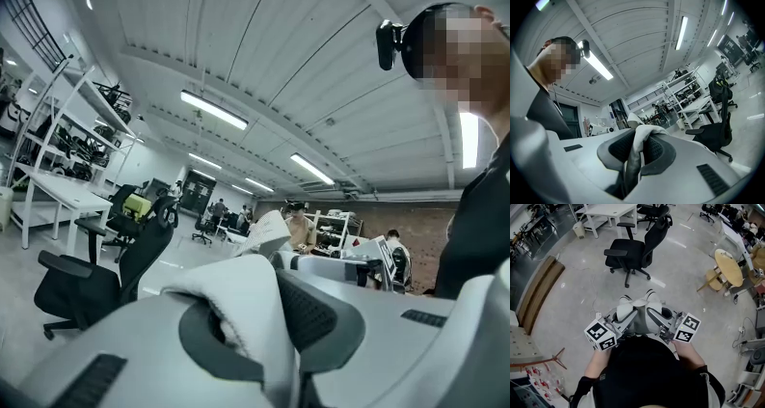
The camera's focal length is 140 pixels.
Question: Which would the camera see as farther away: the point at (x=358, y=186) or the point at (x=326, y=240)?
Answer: The point at (x=326, y=240).

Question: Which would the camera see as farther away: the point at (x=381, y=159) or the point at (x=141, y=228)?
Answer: The point at (x=381, y=159).

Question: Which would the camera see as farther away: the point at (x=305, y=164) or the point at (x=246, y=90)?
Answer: The point at (x=305, y=164).

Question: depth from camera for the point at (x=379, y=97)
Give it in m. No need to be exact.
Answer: 1.1 meters.

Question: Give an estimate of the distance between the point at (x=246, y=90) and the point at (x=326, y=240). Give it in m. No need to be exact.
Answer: 3.8 meters.

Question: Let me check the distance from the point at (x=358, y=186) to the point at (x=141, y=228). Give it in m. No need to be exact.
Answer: 4.3 meters.

